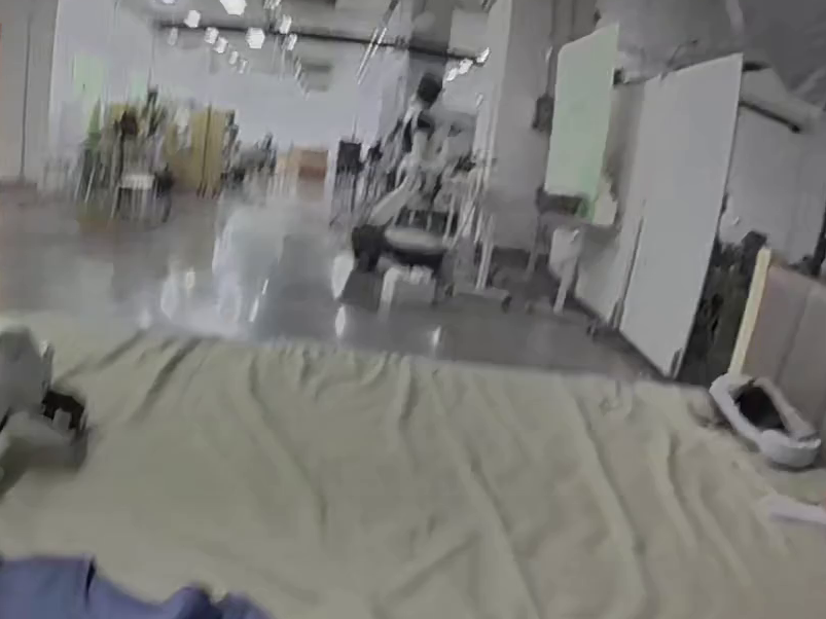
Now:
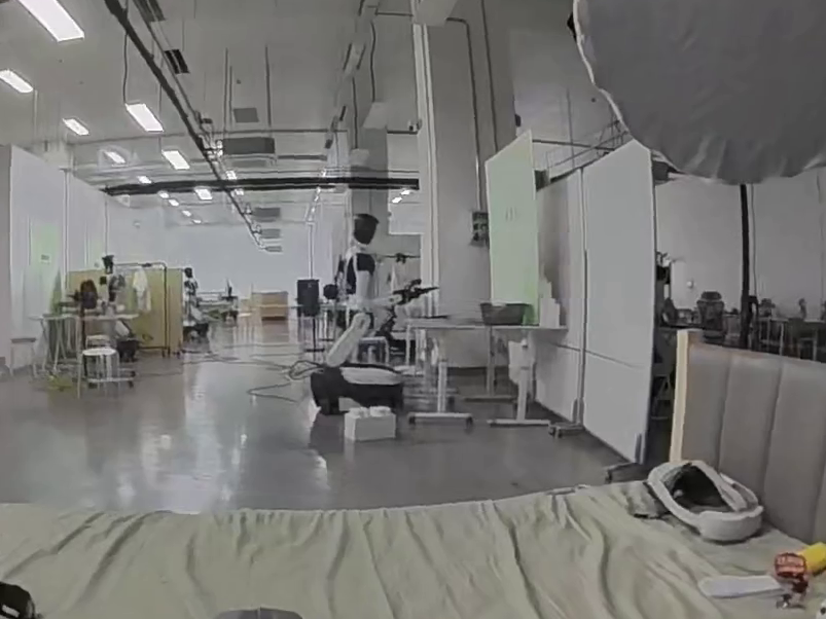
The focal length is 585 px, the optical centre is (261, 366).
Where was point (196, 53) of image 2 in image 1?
out of view
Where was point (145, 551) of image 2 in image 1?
[203, 371]
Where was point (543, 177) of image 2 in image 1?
[620, 76]
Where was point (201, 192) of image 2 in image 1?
[252, 38]
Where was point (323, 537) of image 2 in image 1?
[390, 380]
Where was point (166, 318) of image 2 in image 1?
[204, 158]
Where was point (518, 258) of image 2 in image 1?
[581, 150]
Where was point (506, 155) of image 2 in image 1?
[582, 47]
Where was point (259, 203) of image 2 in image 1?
[311, 55]
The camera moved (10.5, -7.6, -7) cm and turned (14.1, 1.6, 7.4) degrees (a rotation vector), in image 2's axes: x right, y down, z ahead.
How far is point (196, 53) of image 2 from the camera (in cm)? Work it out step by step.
Same point in image 1: out of view, so can't triangulate
Estimated depth ≈ 777.2 cm
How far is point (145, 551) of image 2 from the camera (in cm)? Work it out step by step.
Same point in image 1: (203, 371)
Lens distortion: too large to triangulate
Estimated depth ≈ 103.2 cm
